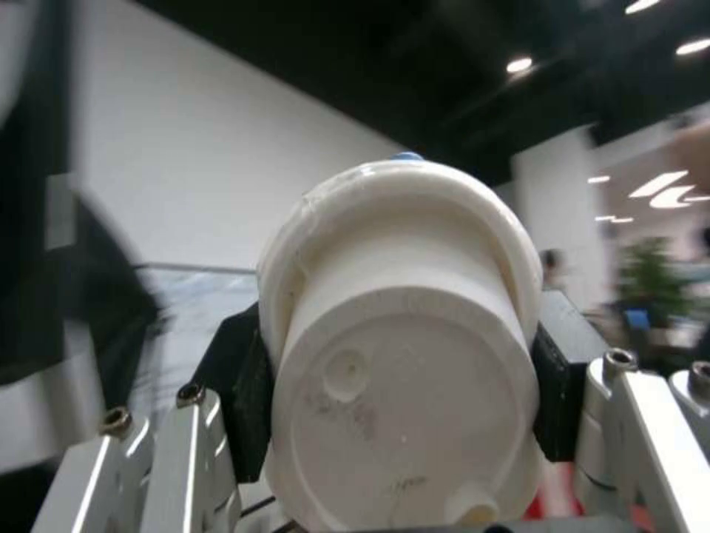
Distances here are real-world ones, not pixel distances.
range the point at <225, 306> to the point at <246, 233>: 0.5 m
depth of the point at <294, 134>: 3.3 m
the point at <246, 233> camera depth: 2.8 m
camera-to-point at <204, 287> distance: 2.5 m
